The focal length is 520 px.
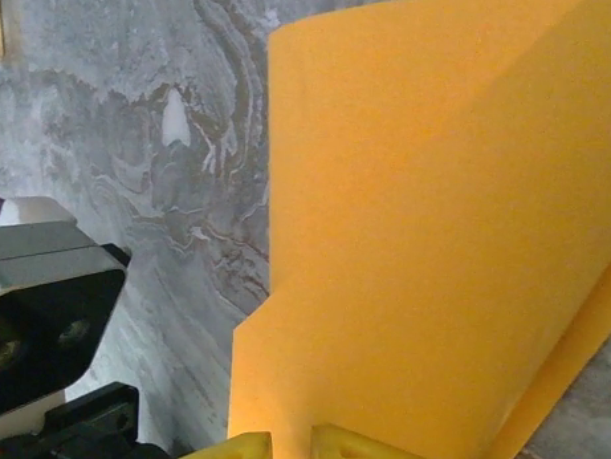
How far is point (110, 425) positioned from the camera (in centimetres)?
17.2

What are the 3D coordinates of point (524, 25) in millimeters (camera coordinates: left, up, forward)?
(-27, 25, 65)

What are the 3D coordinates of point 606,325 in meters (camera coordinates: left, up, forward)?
(-0.036, -0.012, 0.062)

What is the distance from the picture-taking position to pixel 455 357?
0.072m

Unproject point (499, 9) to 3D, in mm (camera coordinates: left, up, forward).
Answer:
(-25, 28, 69)

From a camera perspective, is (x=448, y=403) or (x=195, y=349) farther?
(x=195, y=349)

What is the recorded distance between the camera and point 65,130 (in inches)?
10.95

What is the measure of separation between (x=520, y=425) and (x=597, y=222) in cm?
3.0

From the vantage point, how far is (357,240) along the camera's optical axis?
89mm

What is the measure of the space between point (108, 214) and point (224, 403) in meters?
0.117

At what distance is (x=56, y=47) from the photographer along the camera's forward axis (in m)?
0.284

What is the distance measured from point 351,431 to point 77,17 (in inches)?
9.39

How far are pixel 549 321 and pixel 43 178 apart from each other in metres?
0.345

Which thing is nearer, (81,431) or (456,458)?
(456,458)

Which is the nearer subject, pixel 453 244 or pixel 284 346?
pixel 453 244

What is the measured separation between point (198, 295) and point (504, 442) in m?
0.105

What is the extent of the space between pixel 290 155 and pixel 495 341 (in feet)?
0.193

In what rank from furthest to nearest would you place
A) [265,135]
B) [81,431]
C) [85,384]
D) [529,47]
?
[85,384]
[81,431]
[265,135]
[529,47]

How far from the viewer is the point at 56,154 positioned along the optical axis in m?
0.300

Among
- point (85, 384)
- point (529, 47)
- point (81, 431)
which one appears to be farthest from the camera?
point (85, 384)

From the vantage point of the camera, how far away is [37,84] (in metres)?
0.332

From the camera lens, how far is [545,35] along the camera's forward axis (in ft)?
0.205

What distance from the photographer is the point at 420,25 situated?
79 mm
